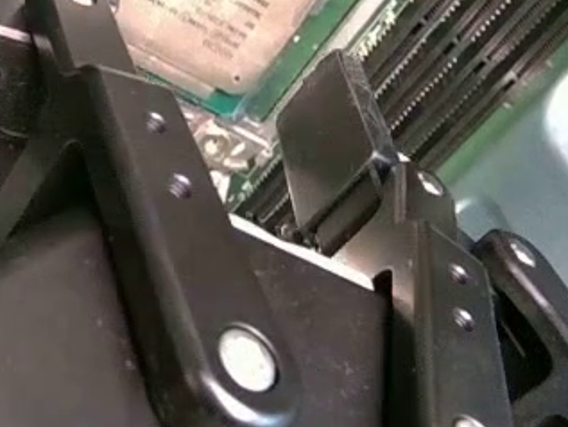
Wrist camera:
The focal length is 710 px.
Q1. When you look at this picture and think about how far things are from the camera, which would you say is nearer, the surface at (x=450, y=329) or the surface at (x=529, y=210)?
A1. the surface at (x=450, y=329)

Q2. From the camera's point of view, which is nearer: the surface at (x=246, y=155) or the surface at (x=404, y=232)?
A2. the surface at (x=404, y=232)

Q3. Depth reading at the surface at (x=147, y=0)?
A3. 15.7 cm

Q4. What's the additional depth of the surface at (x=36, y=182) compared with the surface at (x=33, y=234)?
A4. 2.1 cm

